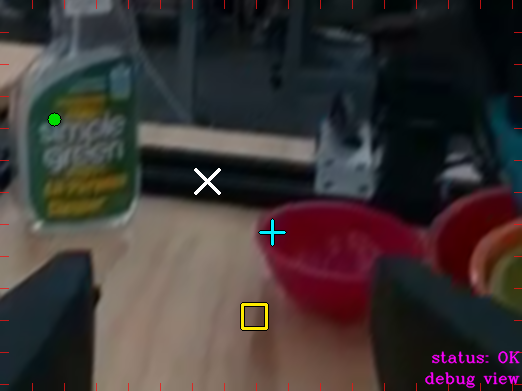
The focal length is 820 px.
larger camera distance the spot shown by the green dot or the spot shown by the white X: spot shown by the white X
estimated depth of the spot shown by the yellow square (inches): 22.8
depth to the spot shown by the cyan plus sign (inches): 23.7
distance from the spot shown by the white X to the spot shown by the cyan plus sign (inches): 6.4
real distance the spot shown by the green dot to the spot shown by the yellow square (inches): 8.5
